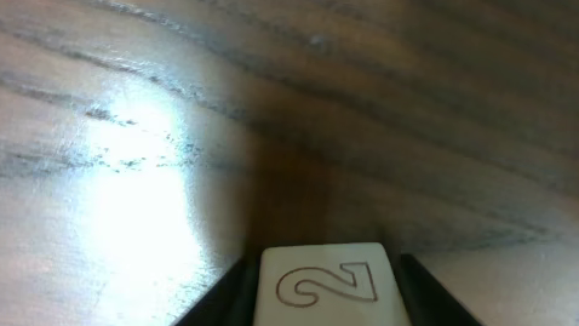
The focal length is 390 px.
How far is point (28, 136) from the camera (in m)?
0.08
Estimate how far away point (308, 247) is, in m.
0.09
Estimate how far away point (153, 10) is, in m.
0.08
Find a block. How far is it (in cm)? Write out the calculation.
Pixel: (330, 316)
Edge pixels: (257, 302), (401, 302)
Size in pixels = 401 - 257 = 144 px
Actual size ~ 2.8 cm
Depth = focal length * actual size / size in pixels = 390 * 2.8 / 144 = 7.6 cm
